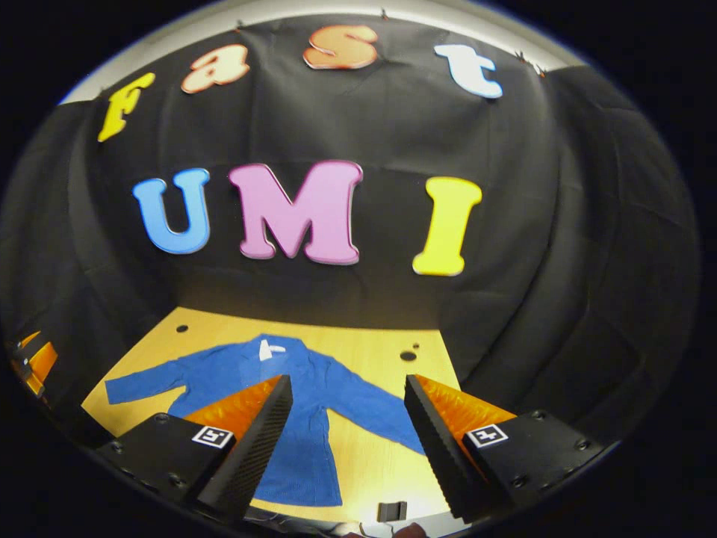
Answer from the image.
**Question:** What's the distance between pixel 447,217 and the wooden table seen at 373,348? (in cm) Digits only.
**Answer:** 52.5

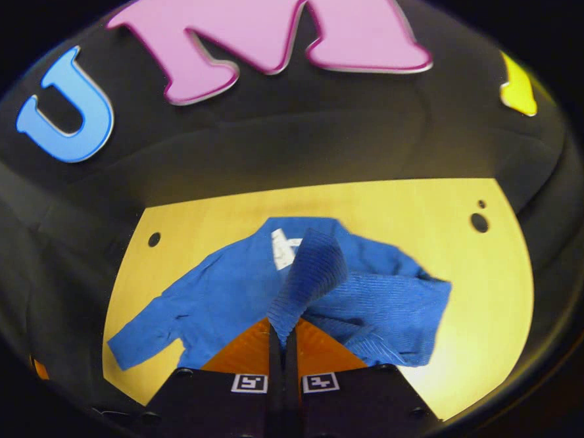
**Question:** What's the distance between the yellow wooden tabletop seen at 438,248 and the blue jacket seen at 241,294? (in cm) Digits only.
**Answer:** 40.5

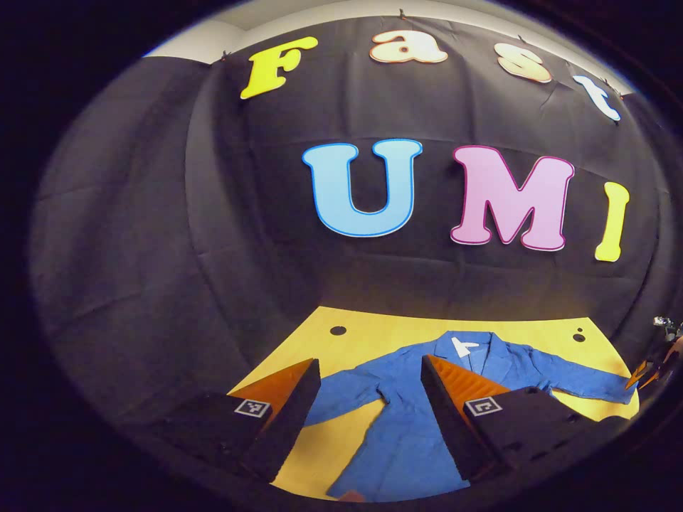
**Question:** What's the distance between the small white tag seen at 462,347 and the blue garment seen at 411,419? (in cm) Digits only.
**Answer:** 30.6

